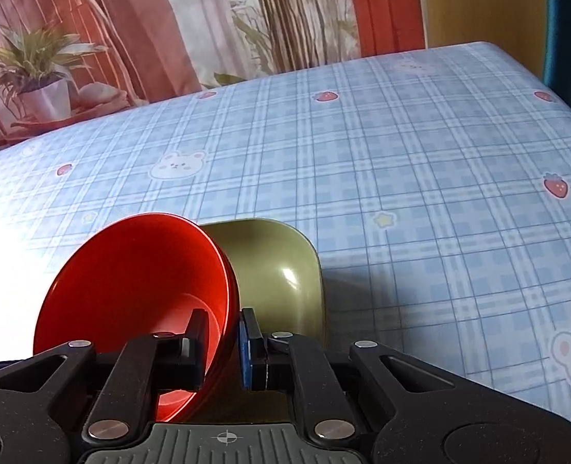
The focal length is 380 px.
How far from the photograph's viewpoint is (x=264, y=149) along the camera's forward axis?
0.390m

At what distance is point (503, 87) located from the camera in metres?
0.389

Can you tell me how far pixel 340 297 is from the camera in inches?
9.94

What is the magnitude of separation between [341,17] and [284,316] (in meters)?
0.487

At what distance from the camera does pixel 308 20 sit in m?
0.540

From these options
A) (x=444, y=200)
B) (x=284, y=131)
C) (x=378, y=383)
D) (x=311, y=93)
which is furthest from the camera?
(x=311, y=93)

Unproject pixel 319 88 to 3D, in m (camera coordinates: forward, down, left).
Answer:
(0.464, -0.179, -0.047)

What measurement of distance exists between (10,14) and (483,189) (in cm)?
80.6

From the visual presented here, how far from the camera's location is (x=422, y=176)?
314 mm

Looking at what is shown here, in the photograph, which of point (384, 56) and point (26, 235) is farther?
point (384, 56)

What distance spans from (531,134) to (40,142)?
28.73 inches

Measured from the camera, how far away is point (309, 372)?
0.079 m

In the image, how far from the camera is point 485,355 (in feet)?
0.657

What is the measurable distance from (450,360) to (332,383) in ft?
0.537

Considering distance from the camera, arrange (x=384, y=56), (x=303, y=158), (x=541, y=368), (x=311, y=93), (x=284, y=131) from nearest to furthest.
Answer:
(x=541, y=368) → (x=303, y=158) → (x=284, y=131) → (x=311, y=93) → (x=384, y=56)

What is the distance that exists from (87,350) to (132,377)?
0.057ft

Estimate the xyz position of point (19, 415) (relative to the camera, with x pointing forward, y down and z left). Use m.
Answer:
(0.050, 0.033, 0.045)

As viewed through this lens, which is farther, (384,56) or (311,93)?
(384,56)

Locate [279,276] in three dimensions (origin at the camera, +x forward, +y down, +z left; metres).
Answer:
(0.249, 0.028, 0.003)

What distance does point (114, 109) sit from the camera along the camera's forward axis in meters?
0.685

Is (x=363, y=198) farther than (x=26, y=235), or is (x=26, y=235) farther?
(x=26, y=235)

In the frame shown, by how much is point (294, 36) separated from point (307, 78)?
0.129m

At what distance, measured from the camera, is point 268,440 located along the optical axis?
2.21 inches
